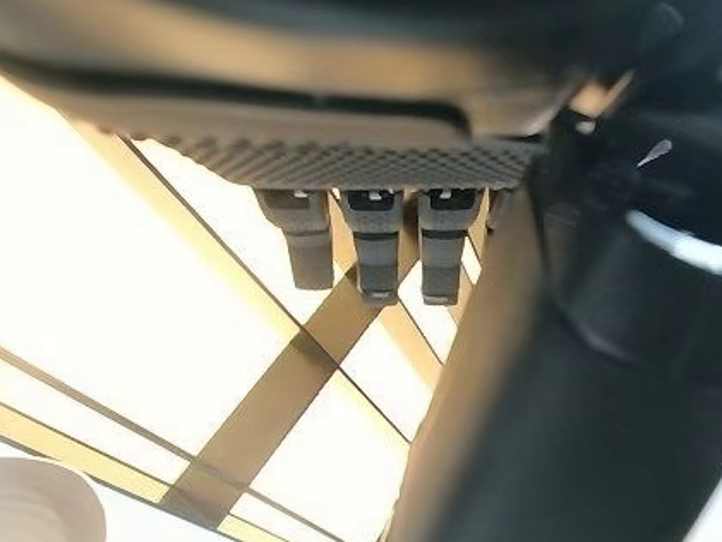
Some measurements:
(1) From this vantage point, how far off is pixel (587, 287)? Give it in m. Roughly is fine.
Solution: Pixel (587, 287) sits about 0.05 m away.
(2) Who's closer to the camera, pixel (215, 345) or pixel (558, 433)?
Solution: The nearer one is pixel (558, 433).
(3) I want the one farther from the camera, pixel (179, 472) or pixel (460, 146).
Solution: Probably pixel (179, 472).
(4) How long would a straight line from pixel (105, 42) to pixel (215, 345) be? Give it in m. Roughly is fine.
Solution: It comes to 0.73 m.
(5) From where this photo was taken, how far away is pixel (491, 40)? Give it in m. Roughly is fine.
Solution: Pixel (491, 40) sits about 0.05 m away.
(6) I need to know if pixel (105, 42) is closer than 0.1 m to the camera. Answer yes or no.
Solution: yes
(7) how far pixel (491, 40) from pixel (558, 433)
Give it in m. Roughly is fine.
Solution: It comes to 0.04 m.
